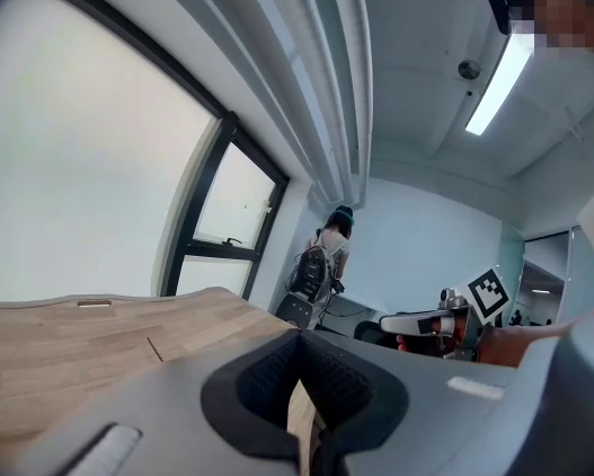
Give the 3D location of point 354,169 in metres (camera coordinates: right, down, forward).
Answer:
(0.915, -1.098, 2.583)

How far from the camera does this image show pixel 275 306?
5.694 ft

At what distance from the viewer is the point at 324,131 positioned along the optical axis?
119.9 cm

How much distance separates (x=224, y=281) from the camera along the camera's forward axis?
1.449m

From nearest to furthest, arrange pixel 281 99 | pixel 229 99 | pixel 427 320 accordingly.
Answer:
pixel 427 320
pixel 229 99
pixel 281 99

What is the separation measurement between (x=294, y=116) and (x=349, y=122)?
4.300ft

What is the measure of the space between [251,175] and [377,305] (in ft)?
6.326

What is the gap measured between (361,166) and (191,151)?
1350 millimetres

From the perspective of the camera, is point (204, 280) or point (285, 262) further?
point (285, 262)

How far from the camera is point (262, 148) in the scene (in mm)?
1280

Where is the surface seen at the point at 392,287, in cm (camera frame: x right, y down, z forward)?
(130.0, 65.0, 208.1)

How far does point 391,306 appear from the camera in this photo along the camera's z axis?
2.039 m

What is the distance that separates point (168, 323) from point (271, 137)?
1207 mm

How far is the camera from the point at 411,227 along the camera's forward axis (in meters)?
2.121

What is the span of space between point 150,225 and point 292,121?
3.749 ft

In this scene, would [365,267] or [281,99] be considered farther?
[365,267]

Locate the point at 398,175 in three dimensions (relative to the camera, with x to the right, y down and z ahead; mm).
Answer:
(1536, -968, 2326)

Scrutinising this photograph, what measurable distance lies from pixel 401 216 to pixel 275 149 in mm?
1926

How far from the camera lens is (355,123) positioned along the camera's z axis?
2.239m

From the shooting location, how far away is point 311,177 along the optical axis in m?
1.630

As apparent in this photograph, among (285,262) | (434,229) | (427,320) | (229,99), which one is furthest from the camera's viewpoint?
(434,229)

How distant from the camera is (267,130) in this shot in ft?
3.373
